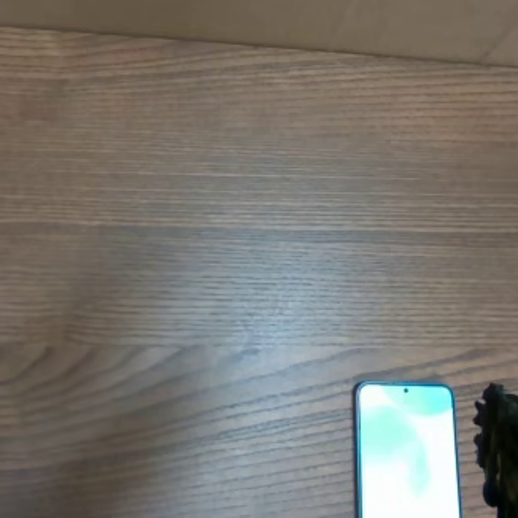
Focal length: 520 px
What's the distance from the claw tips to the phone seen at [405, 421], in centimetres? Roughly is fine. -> 32 cm
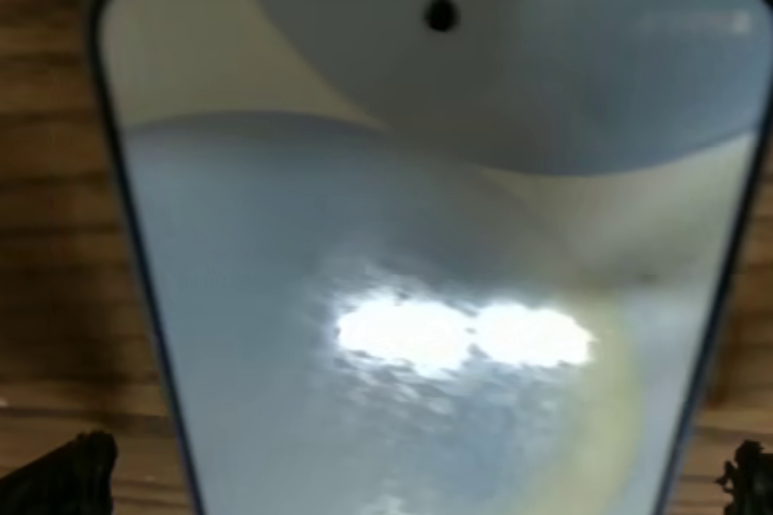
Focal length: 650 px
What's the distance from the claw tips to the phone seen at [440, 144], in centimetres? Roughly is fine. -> 5 cm
